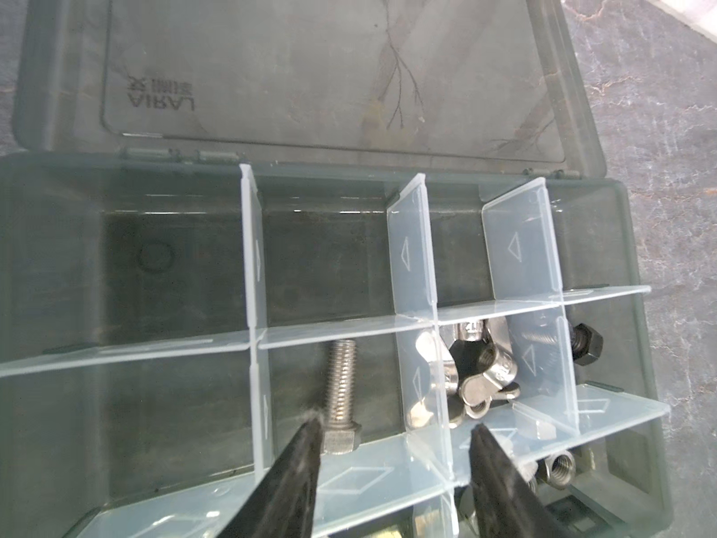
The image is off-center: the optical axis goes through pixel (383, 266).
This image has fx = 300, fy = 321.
(1) From the spot where the gripper fingertips meet, where is the black nut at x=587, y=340? I want three numbers in centimeters, along the camera axes x forward, y left, z up.
Solution: (10.7, -12.9, 0.4)
(2) How would the fingertips need to move, in centimeters along the camera axes x forward, y left, z up, to reach the larger silver screw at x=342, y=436? Give x, y, z.
Solution: (4.9, 2.4, -2.5)
